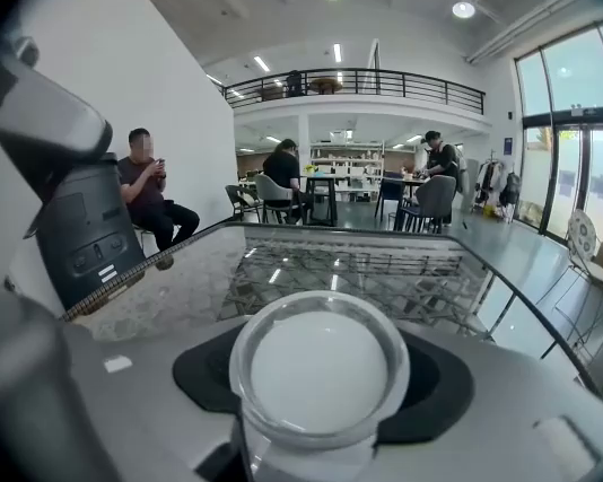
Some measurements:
> Do you have the railed mezzanine in sight?
yes
